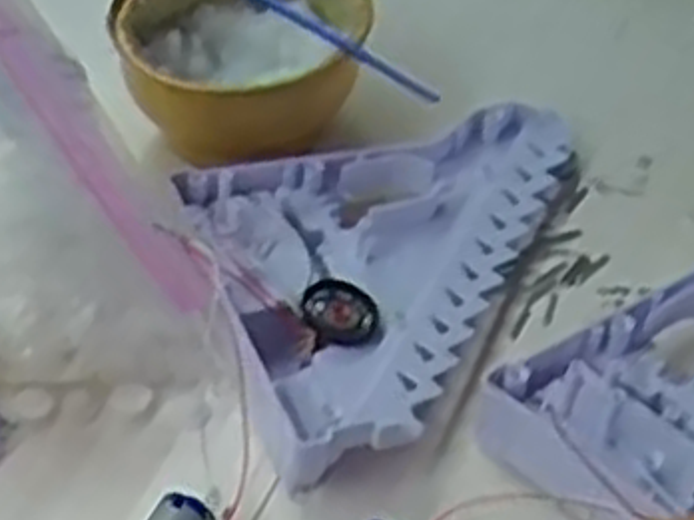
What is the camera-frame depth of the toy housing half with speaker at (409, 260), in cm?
48.2
